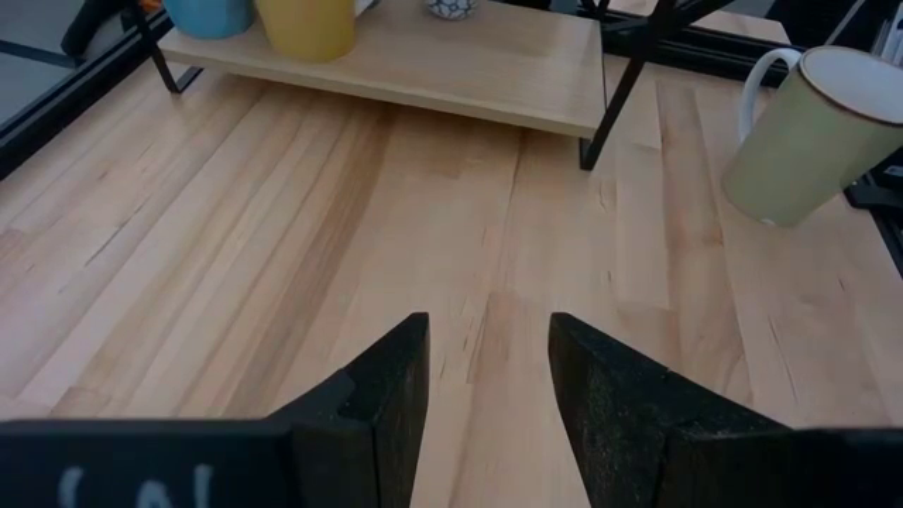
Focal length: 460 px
Input: A crop window is centered on the cream mug at (826, 133). To re-center it on the light blue mug at (215, 23), which way should it slide, right or left?
Output: left
Input: Pushing the cream mug at (826, 133) in a straight line until it touches the yellow-checked mug at (308, 26): which way does the cream mug at (826, 133) travel in the camera's view, left or right?
Output: left
Input: If the gripper must move toward the yellow-checked mug at (308, 26), should it shift left or right in this view?
Output: left
